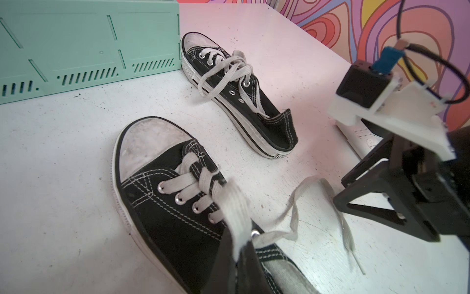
Please give the three-axis offset from the jaws to the mint-green plastic file organiser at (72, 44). Reply in plain English.
It's 17.5 centimeters left, 9.8 centimeters up and 14.0 centimeters forward.
How far ahead along the tool axis is the white remote from the TCP? Reply in plain English.
About 18.0 centimeters along the axis.
Estimate the left/right move needed to align the gripper with the white remote. Reply in plain English.
Roughly 20.9 centimeters right for the white remote.
